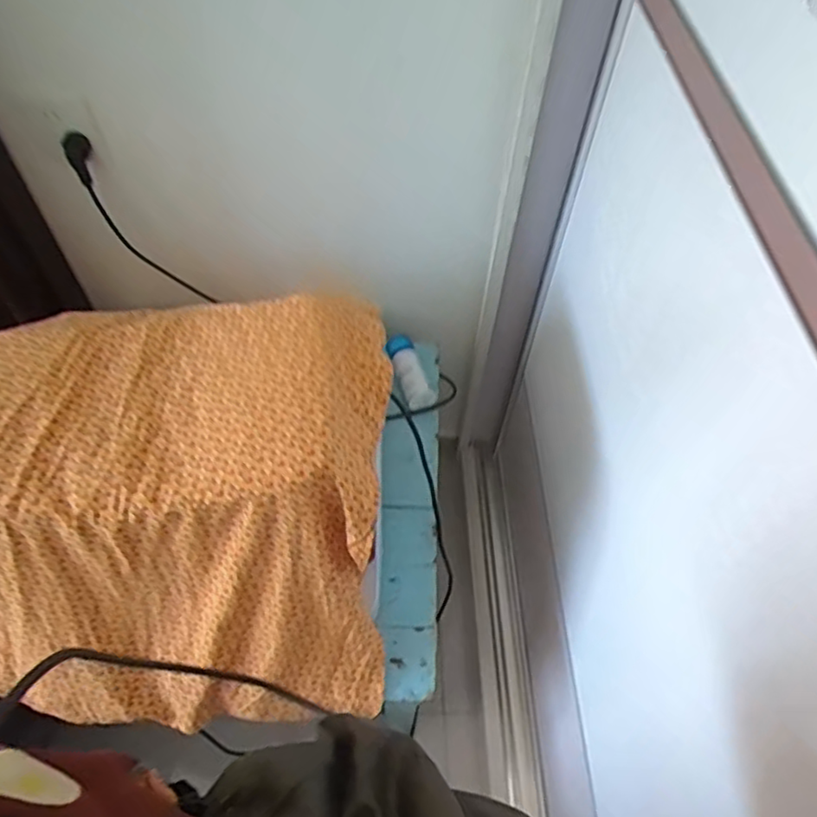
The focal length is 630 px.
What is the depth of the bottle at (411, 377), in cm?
104.9
